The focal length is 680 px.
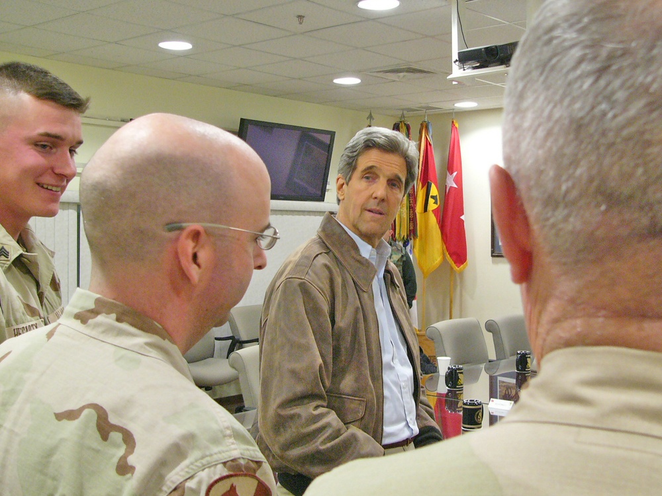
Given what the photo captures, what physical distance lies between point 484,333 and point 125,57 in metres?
5.43

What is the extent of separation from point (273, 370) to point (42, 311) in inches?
29.7

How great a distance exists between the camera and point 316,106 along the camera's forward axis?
27.8 feet

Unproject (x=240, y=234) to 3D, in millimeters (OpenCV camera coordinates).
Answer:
(-151, -23, 1134)

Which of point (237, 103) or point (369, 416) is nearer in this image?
point (369, 416)

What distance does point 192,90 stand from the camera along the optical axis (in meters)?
7.25

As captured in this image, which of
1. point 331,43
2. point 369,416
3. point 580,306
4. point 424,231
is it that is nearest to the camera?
point 580,306

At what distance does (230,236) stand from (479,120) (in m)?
8.25

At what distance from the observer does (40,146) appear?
1913mm

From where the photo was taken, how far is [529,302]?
614 millimetres

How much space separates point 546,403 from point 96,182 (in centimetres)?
79

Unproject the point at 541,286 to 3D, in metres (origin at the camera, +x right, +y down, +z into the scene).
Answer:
(0.18, 0.03, 0.58)

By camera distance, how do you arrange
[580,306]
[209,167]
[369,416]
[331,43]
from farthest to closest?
[331,43] → [369,416] → [209,167] → [580,306]

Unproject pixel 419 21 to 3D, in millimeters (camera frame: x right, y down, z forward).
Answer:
(636, -1631, 4867)

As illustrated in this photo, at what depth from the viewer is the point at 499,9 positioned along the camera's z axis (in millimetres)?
4570

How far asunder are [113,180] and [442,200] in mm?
8388

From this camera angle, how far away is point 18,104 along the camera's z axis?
188 centimetres

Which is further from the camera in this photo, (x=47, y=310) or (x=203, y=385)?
(x=203, y=385)

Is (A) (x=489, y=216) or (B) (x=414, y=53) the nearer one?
(B) (x=414, y=53)

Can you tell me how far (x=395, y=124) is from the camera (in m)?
8.98

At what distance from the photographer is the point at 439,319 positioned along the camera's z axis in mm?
9352

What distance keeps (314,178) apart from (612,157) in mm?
7592

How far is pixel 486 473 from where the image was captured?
19.8 inches
